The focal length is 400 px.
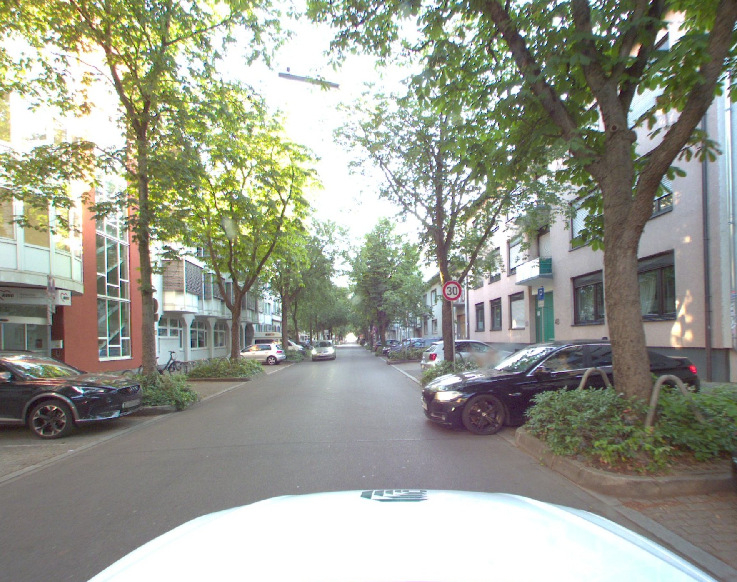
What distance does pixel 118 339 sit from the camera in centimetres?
2232

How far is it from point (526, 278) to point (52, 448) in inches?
705

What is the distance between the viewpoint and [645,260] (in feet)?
39.6

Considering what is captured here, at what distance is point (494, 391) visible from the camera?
6.21 meters

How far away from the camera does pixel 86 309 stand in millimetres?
17633

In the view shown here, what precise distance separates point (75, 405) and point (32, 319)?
10.7 meters

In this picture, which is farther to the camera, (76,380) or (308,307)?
(308,307)

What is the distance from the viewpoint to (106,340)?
747 inches

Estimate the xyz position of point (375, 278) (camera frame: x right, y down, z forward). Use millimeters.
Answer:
(792, -980, 37283)

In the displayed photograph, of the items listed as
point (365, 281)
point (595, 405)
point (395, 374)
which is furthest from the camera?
point (365, 281)

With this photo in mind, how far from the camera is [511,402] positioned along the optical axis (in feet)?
20.8

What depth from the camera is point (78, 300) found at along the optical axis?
17.1 m

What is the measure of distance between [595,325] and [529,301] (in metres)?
5.73

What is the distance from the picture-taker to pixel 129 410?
8066mm

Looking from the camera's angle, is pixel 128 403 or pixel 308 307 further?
pixel 308 307

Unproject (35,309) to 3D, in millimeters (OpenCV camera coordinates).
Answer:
(-12736, 793, 16246)

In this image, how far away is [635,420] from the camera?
14.0 feet

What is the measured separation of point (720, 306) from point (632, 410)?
7718 millimetres

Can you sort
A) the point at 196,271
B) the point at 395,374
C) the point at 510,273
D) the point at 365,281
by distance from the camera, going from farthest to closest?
the point at 365,281, the point at 196,271, the point at 510,273, the point at 395,374

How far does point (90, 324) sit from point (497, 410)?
59.2 feet

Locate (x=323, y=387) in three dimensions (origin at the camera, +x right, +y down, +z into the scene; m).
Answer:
(-1.43, 3.14, 13.06)

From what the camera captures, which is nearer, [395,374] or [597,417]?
[597,417]

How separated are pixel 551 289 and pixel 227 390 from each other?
560 inches
